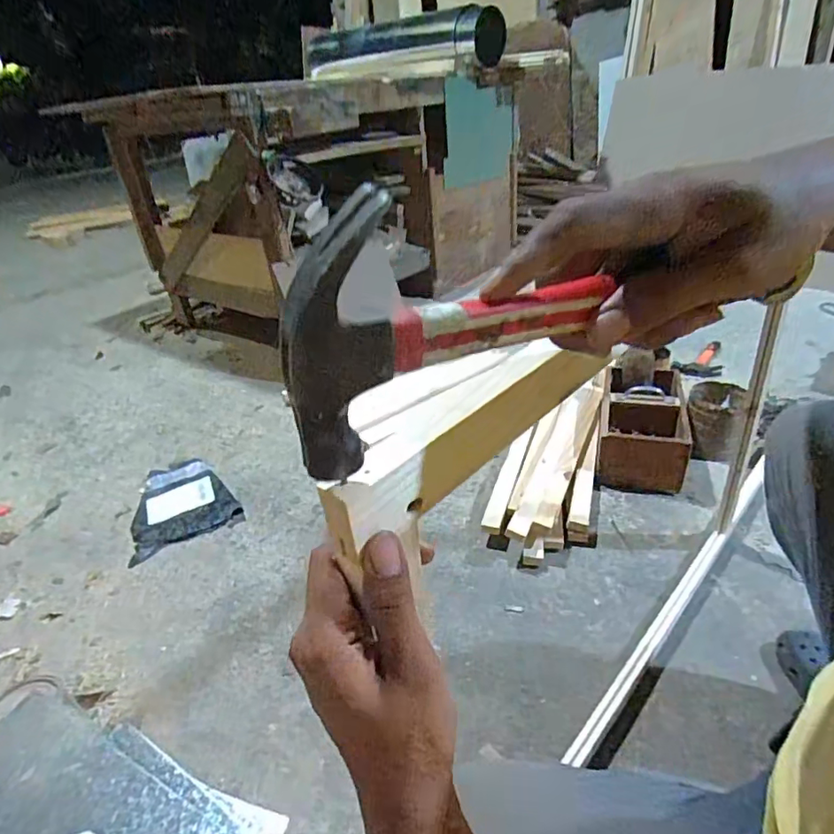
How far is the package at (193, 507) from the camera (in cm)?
127.6
